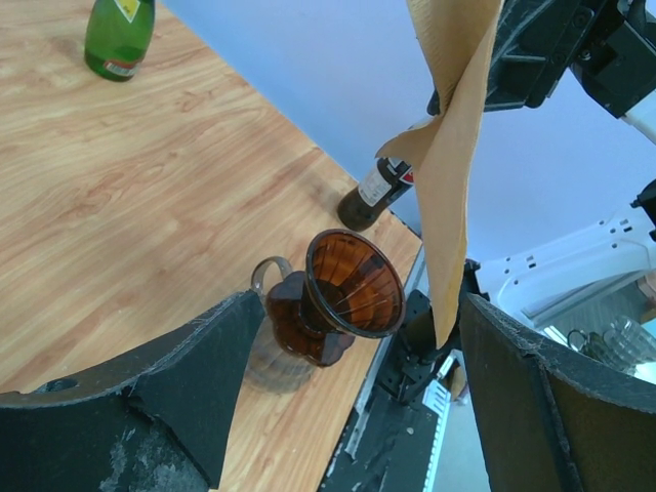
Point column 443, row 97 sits 16 cm from the camera.
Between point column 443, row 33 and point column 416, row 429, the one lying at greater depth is point column 416, row 429.
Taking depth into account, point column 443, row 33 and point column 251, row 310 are 11 cm apart.
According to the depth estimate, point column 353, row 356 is 56 cm from the camera.
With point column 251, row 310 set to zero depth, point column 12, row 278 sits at 25 cm.
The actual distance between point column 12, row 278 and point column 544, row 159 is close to 74 cm.
